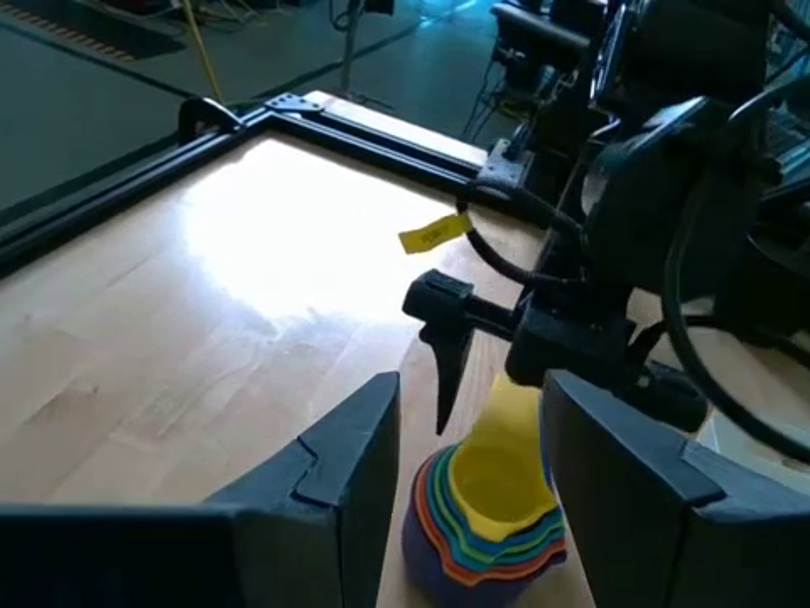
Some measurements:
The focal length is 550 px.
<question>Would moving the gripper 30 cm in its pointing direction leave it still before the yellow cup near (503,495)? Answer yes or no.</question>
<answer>No</answer>
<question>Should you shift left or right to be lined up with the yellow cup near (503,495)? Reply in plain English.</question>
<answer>In this image, the yellow cup near (503,495) sits on the gripper's right.</answer>
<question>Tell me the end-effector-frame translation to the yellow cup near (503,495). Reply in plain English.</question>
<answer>Using the gripper's own axes, the move from the fingertips to the yellow cup near (503,495) is 3.2 cm to the right, 13.7 cm down and 14.3 cm forward.</answer>
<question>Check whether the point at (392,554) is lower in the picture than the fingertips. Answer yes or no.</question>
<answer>Yes.</answer>
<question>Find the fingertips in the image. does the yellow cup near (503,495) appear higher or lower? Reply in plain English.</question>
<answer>The yellow cup near (503,495) is lower in the image.</answer>
